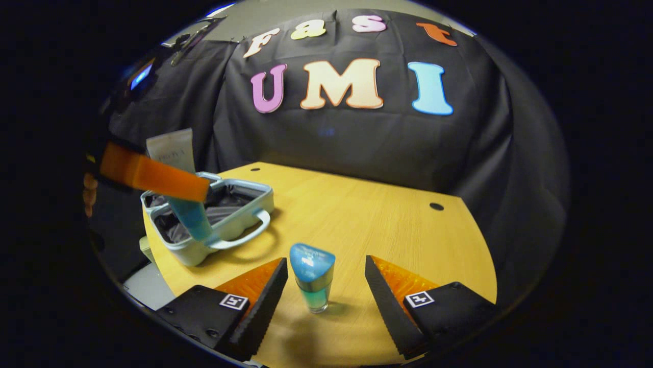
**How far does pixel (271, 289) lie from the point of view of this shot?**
approx. 9 cm

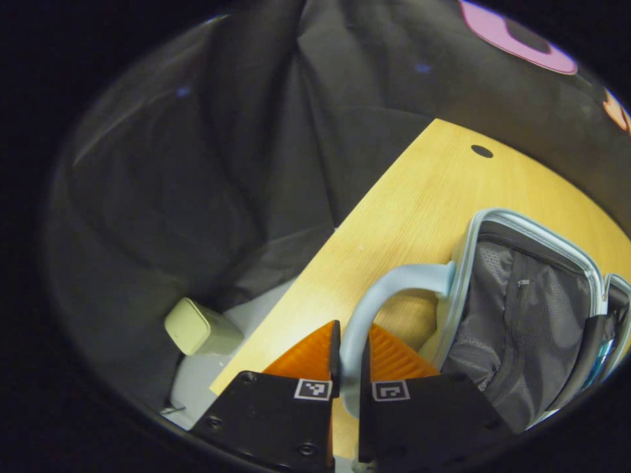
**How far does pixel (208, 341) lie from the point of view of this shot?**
approx. 53 cm

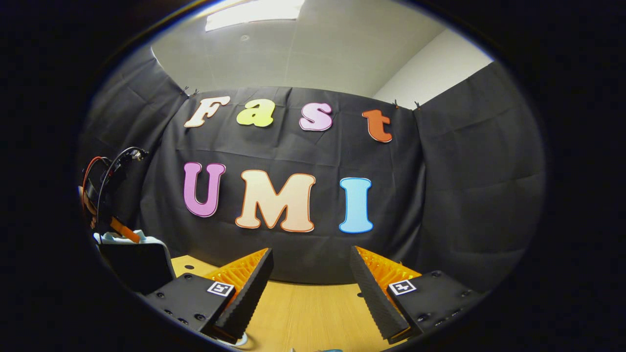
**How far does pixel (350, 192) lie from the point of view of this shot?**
approx. 78 cm

